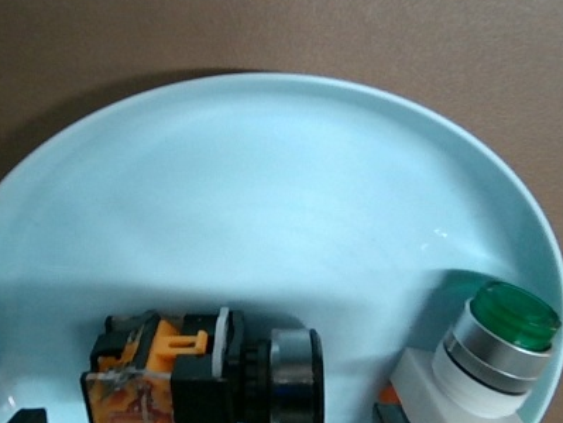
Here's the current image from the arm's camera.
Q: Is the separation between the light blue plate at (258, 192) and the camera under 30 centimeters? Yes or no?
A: yes
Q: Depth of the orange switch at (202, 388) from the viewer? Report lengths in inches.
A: 5.8 inches
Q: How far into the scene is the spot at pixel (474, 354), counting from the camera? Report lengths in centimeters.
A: 15.9 centimeters
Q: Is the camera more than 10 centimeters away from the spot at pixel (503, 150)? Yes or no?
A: yes
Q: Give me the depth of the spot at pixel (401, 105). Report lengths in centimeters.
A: 13.2 centimeters
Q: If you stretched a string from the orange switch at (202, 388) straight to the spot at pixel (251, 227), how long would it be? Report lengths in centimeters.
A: 4.7 centimeters
